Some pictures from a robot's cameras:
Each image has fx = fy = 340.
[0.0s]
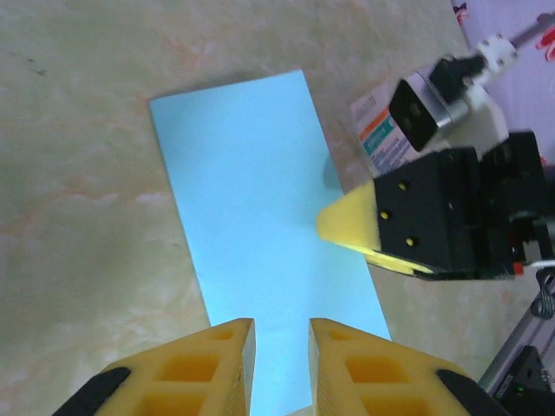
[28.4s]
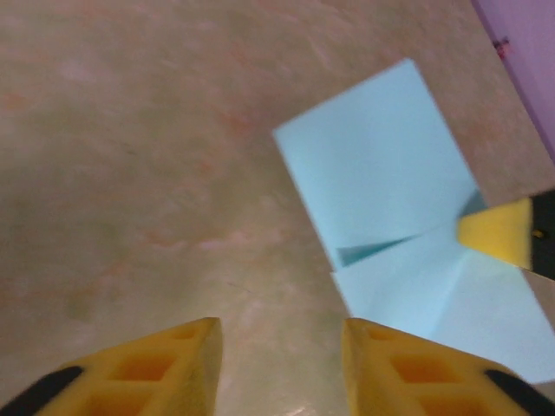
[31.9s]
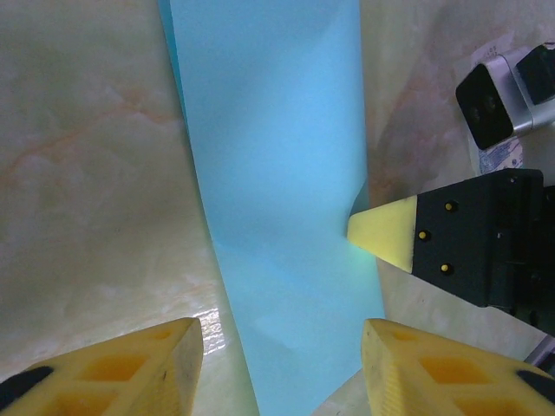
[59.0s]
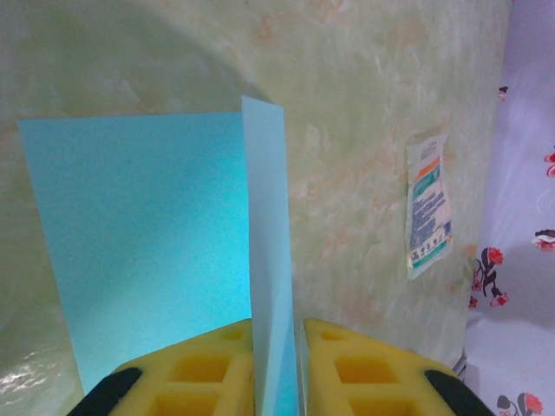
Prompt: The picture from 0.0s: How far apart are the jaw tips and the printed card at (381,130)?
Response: 28.3 centimetres away.

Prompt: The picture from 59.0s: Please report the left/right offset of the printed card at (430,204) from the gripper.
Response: Roughly 13.8 centimetres right.

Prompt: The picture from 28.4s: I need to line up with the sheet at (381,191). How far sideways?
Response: About 6.1 centimetres right, I think.

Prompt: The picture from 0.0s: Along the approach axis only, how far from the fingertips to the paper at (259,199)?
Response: 11.4 centimetres or so.

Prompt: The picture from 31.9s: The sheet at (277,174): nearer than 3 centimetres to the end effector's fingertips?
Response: No.

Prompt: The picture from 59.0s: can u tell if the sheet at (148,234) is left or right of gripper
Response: Left, judging by the image.

